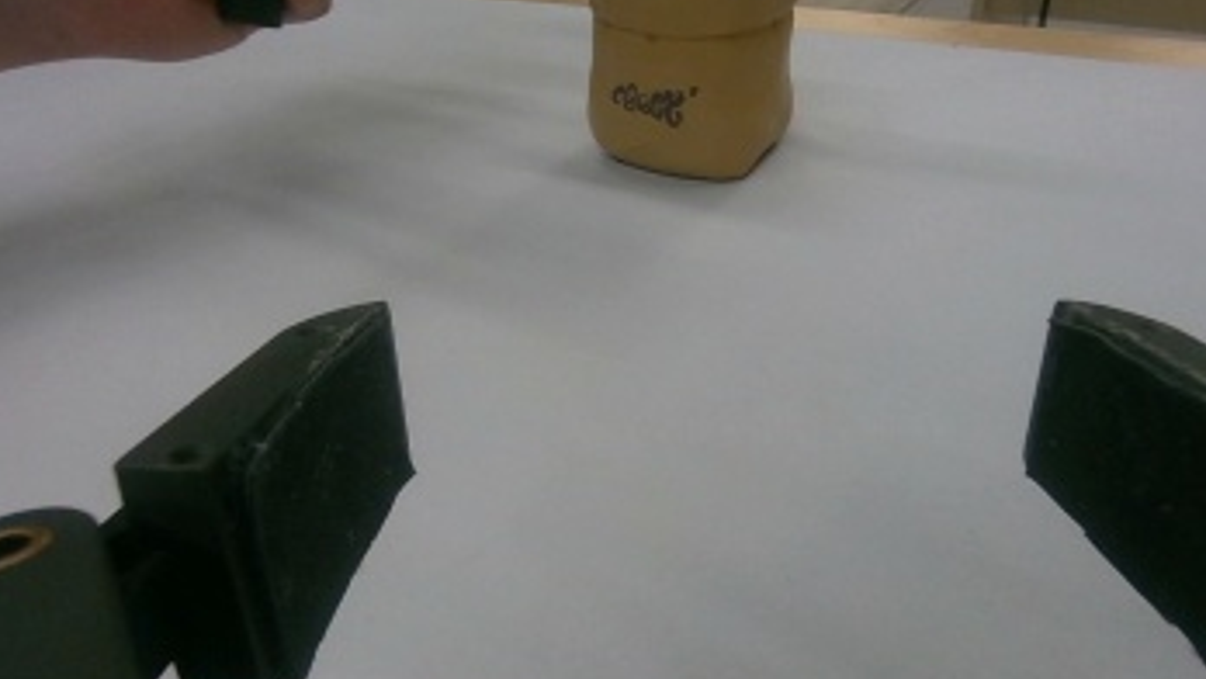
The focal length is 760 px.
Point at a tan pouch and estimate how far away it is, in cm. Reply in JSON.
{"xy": [694, 39], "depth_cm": 27.4}
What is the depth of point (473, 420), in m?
0.21
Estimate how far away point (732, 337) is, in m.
0.23
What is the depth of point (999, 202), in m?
0.28
